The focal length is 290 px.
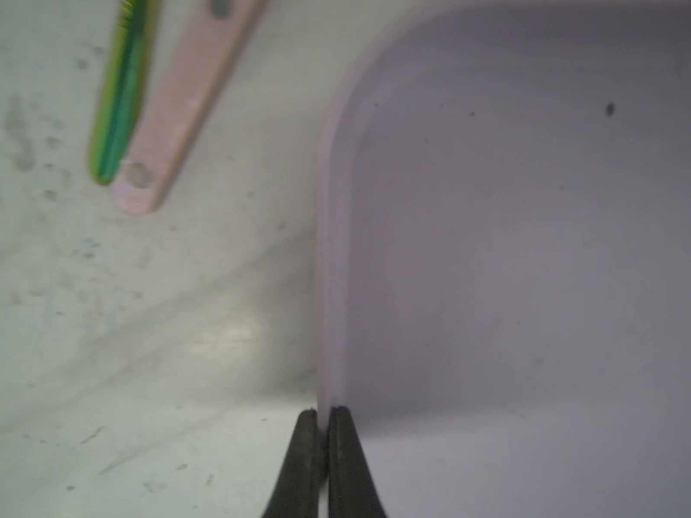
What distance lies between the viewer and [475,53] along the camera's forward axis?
0.08 metres

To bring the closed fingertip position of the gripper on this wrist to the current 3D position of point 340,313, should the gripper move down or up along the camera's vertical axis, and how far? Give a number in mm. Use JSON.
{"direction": "up", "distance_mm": 34}

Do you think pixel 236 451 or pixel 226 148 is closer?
pixel 226 148

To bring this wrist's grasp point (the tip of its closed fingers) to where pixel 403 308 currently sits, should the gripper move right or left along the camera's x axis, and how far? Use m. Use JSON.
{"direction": "right", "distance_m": 0.024}

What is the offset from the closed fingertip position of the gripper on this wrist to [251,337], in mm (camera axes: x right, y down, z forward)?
(-26, -26, 0)

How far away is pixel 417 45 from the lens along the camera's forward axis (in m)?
0.08

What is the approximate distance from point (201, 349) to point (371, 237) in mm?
67

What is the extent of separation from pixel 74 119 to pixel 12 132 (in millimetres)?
19

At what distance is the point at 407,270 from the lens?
0.10 meters

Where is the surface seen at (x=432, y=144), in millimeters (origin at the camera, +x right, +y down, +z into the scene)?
(25, -31, 86)

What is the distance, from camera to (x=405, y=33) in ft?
0.25

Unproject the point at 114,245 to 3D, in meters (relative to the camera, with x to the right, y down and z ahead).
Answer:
(-0.072, -0.004, 0.086)

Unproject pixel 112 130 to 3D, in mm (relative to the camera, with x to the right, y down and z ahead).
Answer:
(-66, -34, 78)

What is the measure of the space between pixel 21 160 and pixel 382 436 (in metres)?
0.14

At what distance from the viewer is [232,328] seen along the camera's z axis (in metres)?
0.09

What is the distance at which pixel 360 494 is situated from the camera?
6.2 centimetres

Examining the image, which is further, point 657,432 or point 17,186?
point 657,432

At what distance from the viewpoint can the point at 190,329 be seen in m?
0.09

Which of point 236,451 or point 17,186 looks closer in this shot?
point 17,186

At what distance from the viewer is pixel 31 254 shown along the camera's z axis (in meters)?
0.09

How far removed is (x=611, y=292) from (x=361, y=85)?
0.10 meters

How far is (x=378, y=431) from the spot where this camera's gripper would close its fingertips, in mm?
25

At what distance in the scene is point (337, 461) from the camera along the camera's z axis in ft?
0.23

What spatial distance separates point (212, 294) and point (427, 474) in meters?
0.10

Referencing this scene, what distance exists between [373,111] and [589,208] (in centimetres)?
7.0
